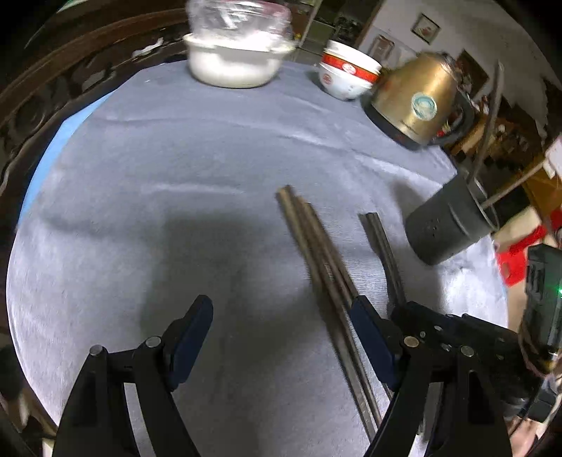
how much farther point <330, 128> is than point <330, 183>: 61 mm.
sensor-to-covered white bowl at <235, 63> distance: 228 mm.
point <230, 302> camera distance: 145 mm.
